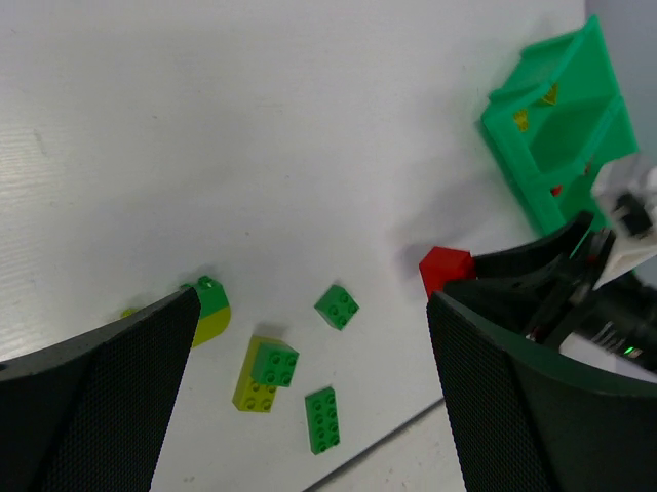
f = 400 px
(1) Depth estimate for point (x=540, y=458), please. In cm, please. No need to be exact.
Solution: 7
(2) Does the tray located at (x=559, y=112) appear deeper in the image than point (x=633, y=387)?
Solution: Yes.
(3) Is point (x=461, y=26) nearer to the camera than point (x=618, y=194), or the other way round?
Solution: point (x=618, y=194)
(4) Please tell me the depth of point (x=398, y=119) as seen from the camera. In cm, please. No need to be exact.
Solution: 43
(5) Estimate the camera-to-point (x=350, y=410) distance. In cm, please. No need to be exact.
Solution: 44
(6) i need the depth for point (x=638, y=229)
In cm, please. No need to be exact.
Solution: 24
